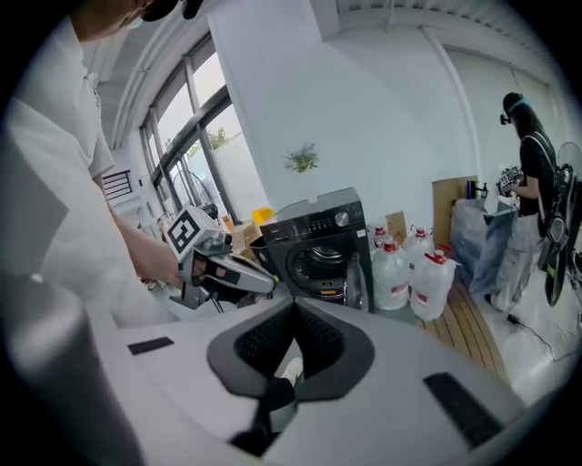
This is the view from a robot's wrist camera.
Prompt: Locate any machine with one point.
Response: column 314, row 240

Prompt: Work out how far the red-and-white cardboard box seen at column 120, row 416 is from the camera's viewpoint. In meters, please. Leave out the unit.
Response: Not in the image

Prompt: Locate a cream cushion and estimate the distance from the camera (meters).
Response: Not in frame

